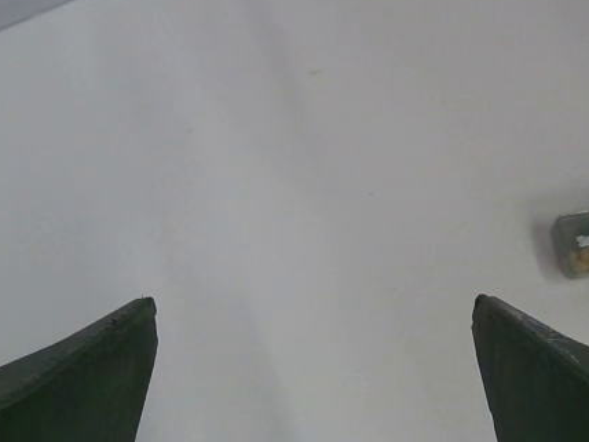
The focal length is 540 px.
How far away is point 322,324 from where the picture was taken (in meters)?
0.345

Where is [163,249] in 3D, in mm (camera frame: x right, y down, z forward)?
(-93, 21, 387)

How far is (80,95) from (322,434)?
1.087ft

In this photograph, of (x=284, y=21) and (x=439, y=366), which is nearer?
(x=439, y=366)

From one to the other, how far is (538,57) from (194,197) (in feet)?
0.900

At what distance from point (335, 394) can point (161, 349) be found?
12.0 centimetres

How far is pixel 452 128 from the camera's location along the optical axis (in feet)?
1.258

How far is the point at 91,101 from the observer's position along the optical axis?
451 millimetres

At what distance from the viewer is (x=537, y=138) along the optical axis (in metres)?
0.369

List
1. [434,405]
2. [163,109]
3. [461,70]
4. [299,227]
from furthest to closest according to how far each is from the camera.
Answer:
[163,109]
[461,70]
[299,227]
[434,405]

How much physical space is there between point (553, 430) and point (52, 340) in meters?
0.356

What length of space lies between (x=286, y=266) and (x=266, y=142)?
0.100 meters

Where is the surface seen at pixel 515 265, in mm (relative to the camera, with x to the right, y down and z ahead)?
(142, 28, 337)

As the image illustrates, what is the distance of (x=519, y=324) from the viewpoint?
0.376ft

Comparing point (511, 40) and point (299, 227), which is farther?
point (511, 40)

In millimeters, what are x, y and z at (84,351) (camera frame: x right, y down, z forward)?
(-43, 27, 111)

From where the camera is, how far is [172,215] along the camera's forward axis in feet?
1.300

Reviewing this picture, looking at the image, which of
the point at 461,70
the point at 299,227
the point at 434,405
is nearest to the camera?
the point at 434,405

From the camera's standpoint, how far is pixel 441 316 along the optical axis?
0.333m

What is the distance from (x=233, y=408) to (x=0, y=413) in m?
0.266

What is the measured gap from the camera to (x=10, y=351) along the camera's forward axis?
14.83 inches

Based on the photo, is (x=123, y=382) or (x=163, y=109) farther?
(x=163, y=109)

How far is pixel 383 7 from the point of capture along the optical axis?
0.437 meters
